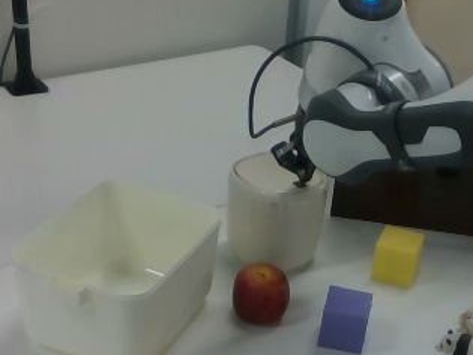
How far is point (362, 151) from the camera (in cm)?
92.3
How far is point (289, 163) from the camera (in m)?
1.200
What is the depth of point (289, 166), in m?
1.208
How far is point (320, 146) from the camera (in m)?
0.954
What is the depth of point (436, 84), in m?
0.978
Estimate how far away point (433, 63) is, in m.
0.983
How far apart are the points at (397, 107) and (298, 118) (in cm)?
28.4
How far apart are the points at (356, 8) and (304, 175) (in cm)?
34.1
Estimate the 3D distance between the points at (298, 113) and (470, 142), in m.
0.363
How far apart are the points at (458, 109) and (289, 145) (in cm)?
39.4
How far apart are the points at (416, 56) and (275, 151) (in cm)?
27.2
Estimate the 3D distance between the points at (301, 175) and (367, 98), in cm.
33.0
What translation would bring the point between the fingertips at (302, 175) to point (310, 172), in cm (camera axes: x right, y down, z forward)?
1.0, -0.2, -1.8
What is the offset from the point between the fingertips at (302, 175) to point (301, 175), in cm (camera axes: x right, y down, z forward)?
-0.3, 0.2, -2.2
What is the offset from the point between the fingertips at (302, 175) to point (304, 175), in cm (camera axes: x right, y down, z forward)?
0.1, 0.2, -2.3
